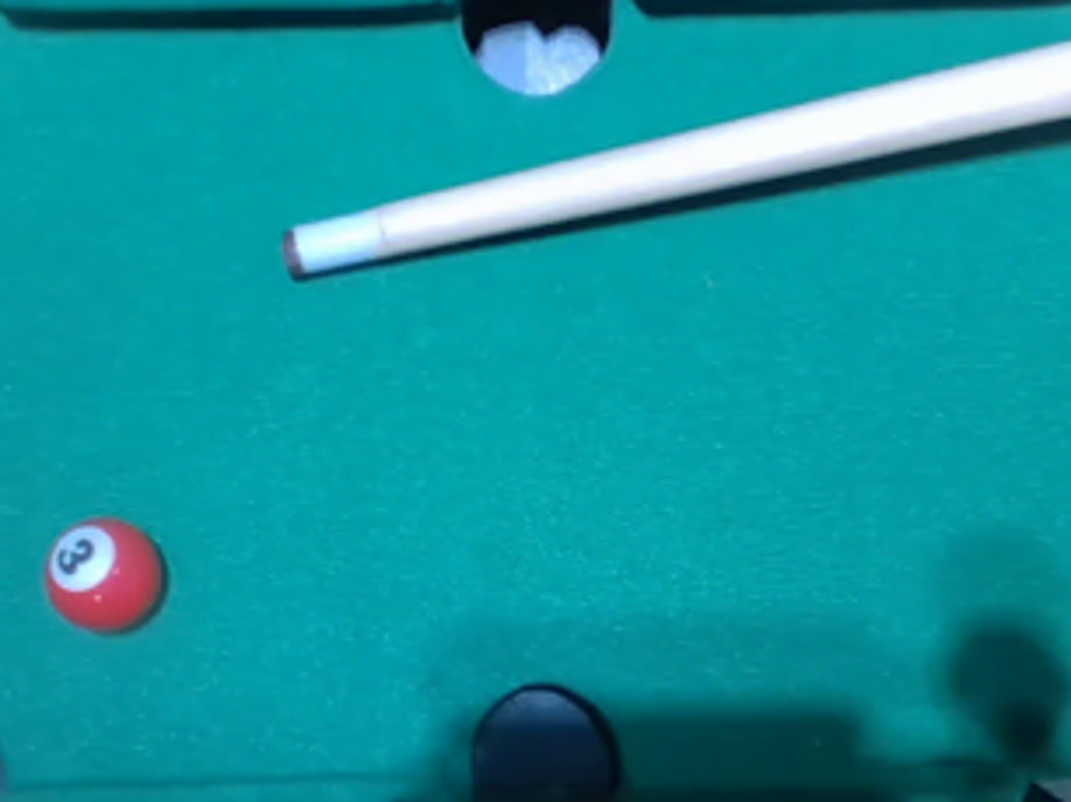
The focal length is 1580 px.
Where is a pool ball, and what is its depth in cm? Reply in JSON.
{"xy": [106, 569], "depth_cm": 34.8}
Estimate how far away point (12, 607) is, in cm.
37.2
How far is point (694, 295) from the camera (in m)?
0.37
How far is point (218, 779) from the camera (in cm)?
37.3
